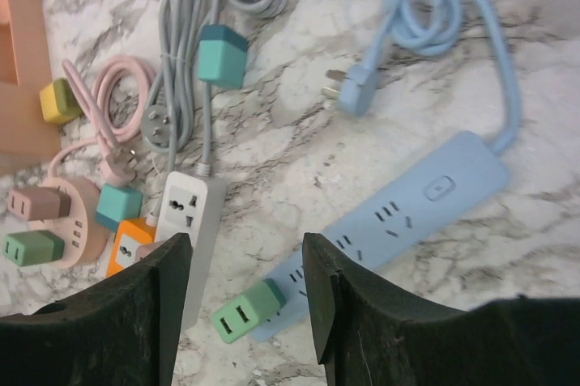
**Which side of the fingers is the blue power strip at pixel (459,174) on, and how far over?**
right 13.5 centimeters

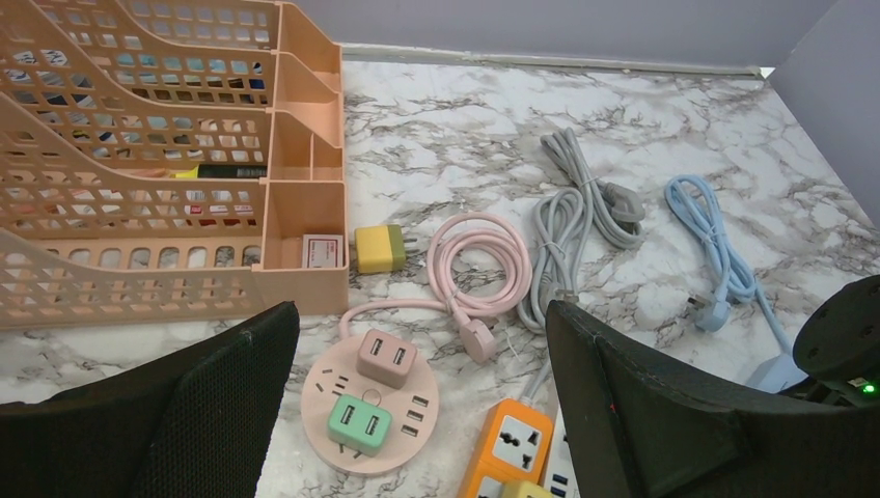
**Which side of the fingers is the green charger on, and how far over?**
left 5.0 centimeters

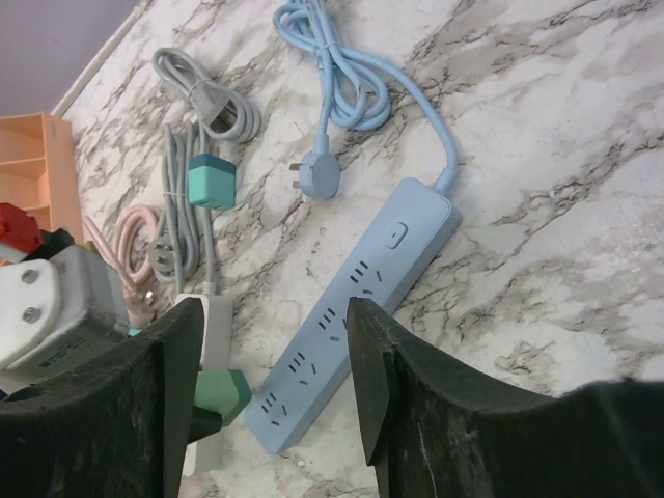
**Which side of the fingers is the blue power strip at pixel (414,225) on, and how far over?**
right 8.6 centimeters

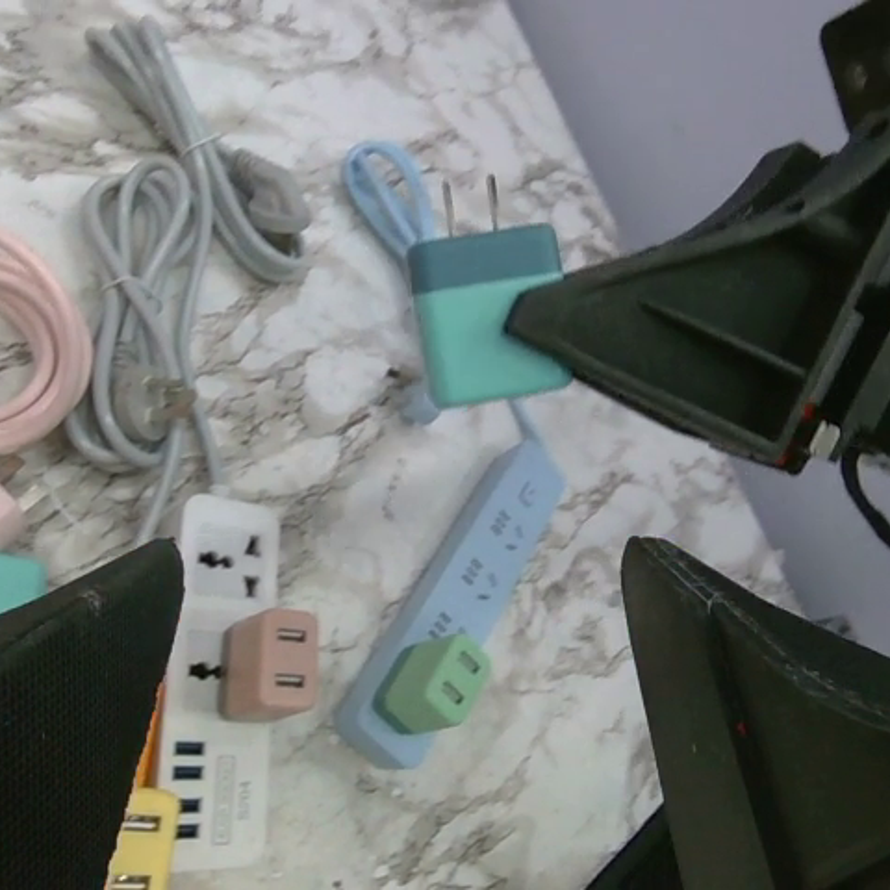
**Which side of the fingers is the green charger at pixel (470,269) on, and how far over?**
right 1.6 centimeters

